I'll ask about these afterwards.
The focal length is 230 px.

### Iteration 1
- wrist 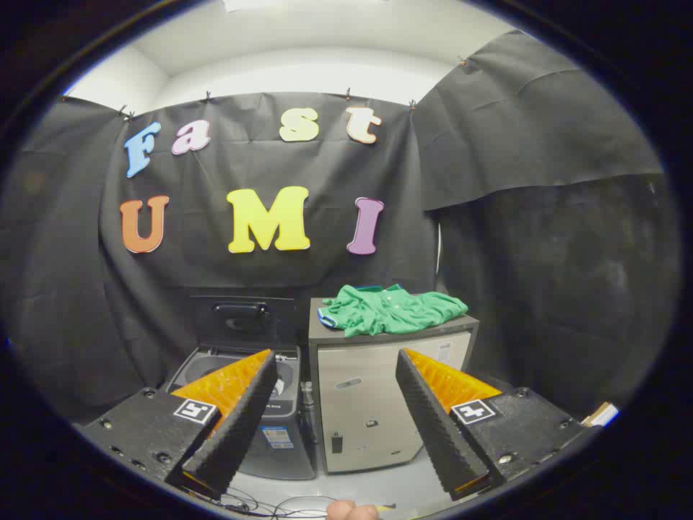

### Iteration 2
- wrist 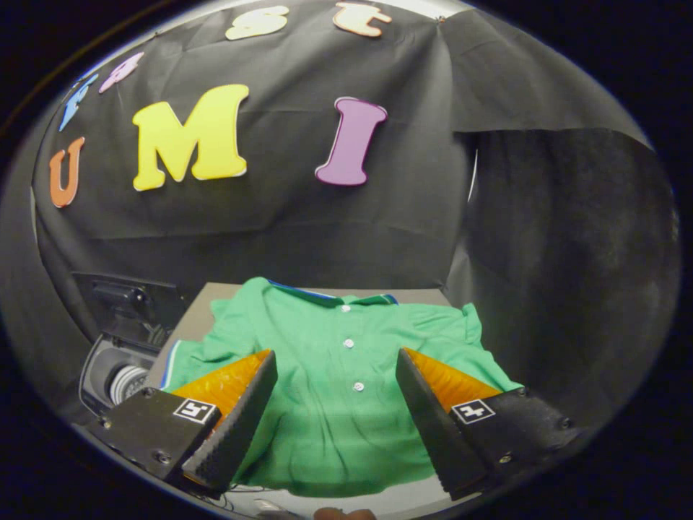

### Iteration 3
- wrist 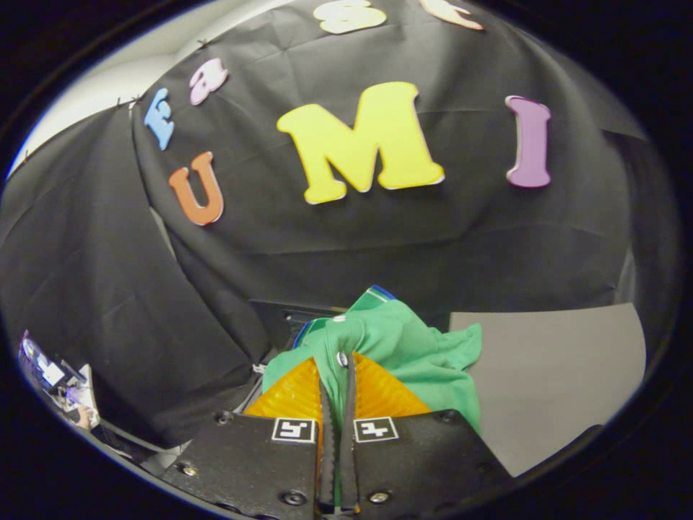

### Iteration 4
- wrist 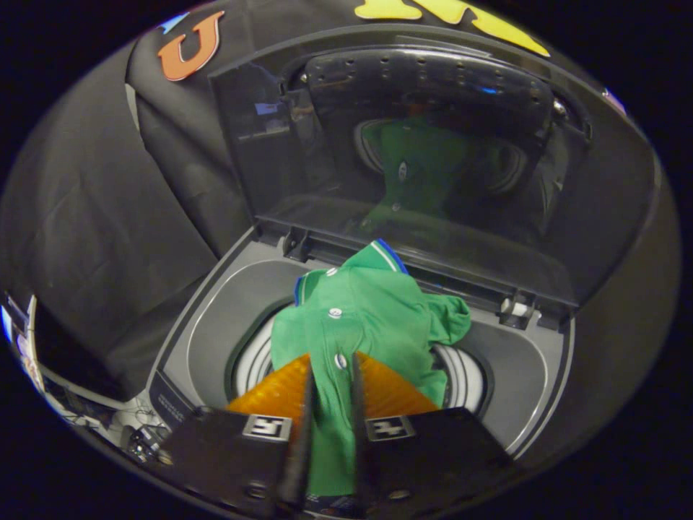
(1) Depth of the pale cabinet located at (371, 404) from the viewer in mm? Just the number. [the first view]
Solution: 434
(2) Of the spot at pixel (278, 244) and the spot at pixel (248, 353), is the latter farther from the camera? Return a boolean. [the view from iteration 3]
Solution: true
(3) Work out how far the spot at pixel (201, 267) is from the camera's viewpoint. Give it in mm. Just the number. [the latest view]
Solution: 890
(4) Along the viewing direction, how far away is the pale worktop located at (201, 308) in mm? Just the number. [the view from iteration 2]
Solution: 250
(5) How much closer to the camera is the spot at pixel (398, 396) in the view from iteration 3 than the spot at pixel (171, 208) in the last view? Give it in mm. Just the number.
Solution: 572
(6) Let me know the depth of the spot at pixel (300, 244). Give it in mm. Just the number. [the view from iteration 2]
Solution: 633
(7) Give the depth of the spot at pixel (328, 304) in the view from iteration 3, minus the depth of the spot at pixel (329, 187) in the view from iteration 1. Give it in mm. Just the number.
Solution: -134
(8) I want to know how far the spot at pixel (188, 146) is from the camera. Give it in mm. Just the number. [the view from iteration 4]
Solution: 544
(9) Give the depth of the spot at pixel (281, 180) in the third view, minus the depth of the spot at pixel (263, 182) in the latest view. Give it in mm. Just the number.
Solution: 403
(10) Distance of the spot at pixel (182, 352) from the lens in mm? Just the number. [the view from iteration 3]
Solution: 914
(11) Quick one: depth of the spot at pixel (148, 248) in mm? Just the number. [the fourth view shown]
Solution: 659
